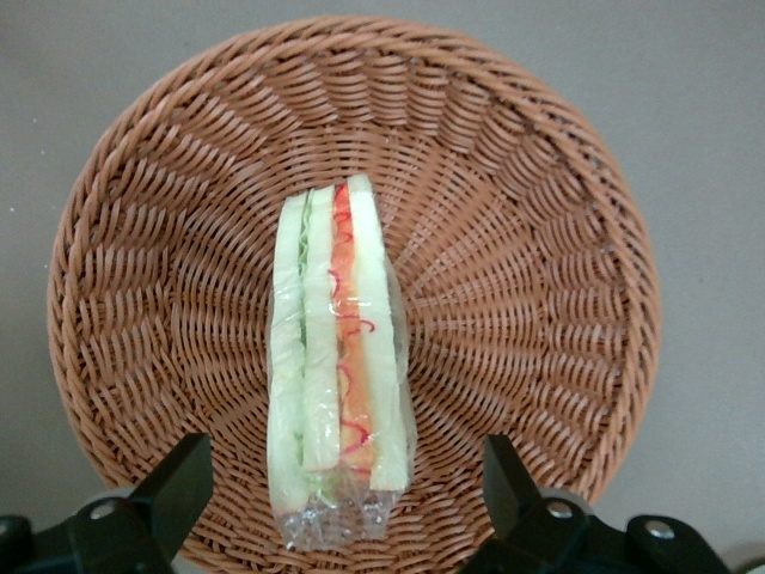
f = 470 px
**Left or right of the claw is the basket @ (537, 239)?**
right

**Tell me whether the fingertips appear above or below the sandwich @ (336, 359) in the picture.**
below

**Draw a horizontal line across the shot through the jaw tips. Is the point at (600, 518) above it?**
no

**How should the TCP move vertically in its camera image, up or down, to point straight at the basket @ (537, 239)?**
up

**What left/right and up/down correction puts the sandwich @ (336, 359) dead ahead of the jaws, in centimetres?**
left: 0.6 centimeters, up: 2.7 centimeters

